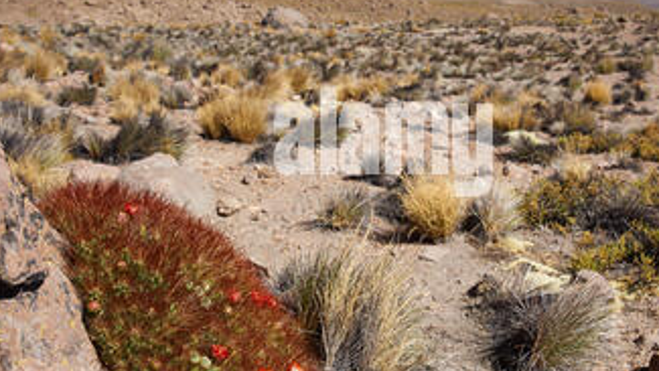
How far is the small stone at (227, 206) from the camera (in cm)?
537.5
